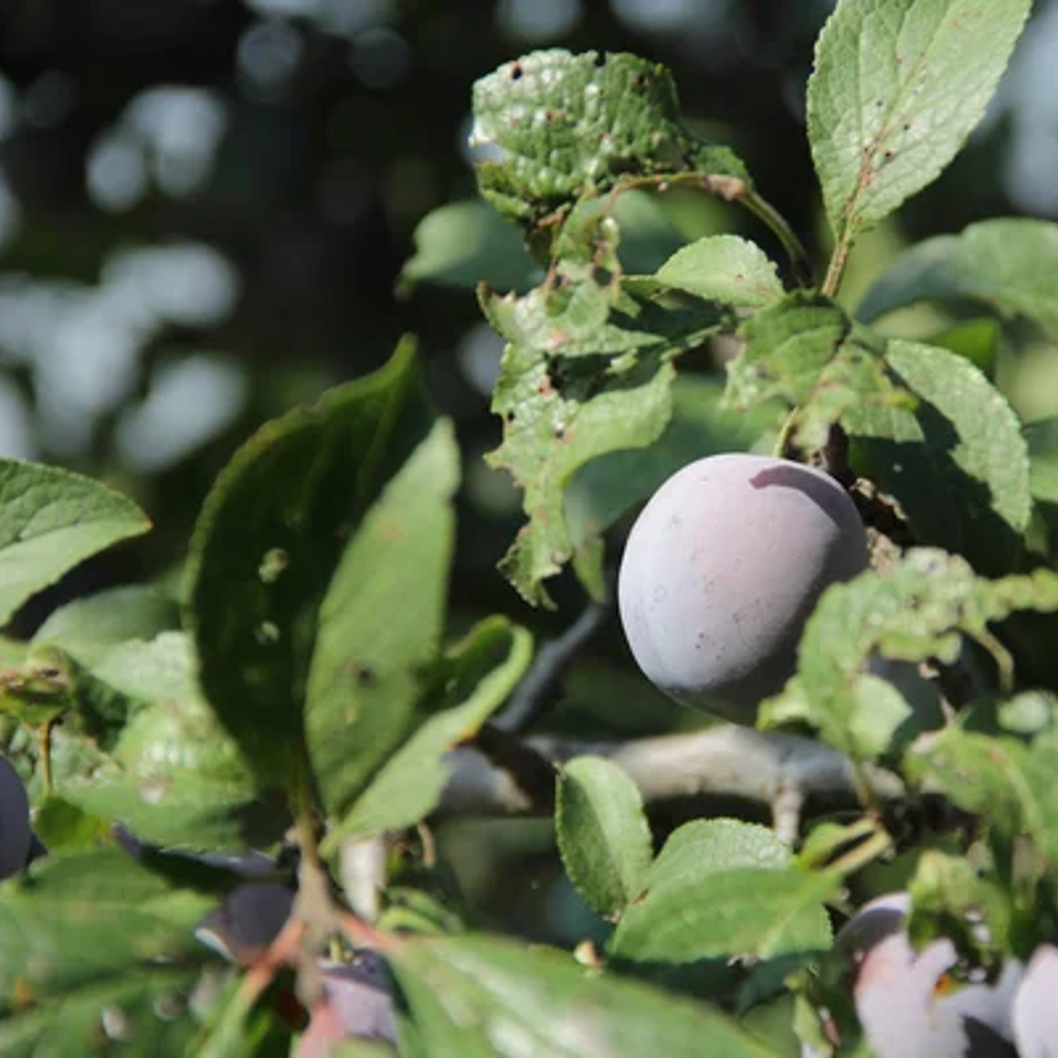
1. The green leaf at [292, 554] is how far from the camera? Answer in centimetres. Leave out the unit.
41.7
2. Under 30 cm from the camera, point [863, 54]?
no
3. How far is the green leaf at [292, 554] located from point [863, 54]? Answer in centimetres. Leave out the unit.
15.9
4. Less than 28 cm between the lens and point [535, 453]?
no
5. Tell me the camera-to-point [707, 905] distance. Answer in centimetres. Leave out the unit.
44.6
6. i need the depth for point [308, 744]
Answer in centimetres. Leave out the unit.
42.5
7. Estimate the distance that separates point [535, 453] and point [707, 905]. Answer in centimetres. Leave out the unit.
9.8
